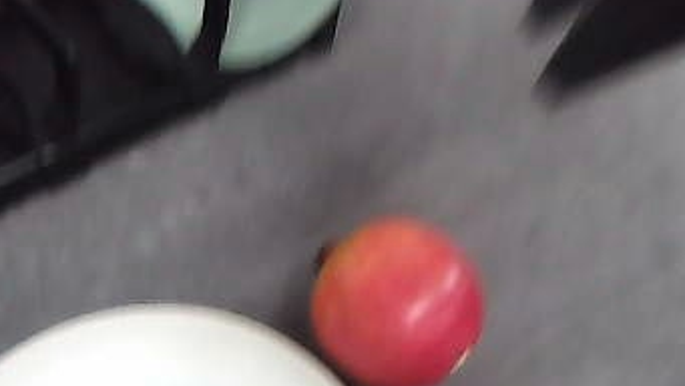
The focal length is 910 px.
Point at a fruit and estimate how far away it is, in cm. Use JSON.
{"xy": [398, 300], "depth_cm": 40.9}
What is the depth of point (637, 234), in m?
0.546
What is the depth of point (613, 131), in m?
0.587
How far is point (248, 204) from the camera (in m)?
0.504
